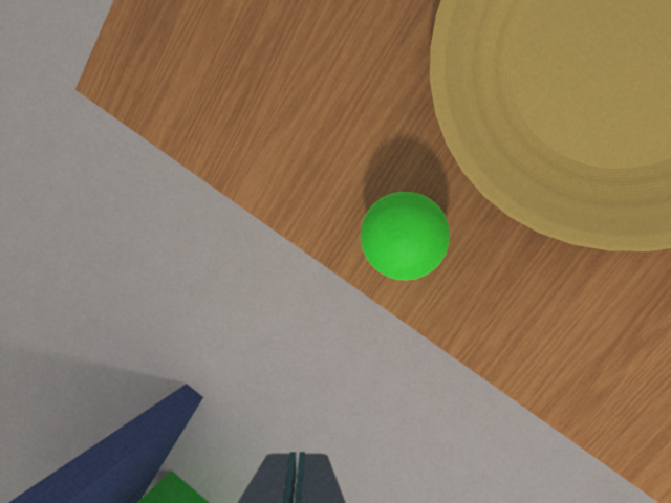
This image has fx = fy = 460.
**Question:** What is the depth separation between the ball at [405, 236] and the spot at pixel [387, 437], the farther of the two?
**Answer:** About 3.1 ft.

**Question:** depth of the spot at pixel [45, 174]
**Answer:** About 4.7 ft.

**Question:** For this image, determine the depth of the plate at [562, 113].
**Answer:** About 0.9 ft.

**Question:** Which is at a greater distance from the camera, the spot at pixel [347, 397] or the spot at pixel [34, 397]?
**Answer:** The spot at pixel [34, 397].

**Question:** From the camera's point of view, which is nearer: the spot at pixel [1, 433] or the spot at pixel [130, 238]?
**Answer:** The spot at pixel [130, 238].

**Question:** What's the depth of the spot at pixel [480, 7] in this frame?
**Answer:** About 0.9 ft.

**Question:** Please estimate how far the plate at [562, 113] lies from the ball at [405, 236].
**Answer:** About 0.4 ft.

**Question:** How far is the spot at pixel [34, 397] from the spot at pixel [130, 238]?
**Answer:** About 2.3 ft.

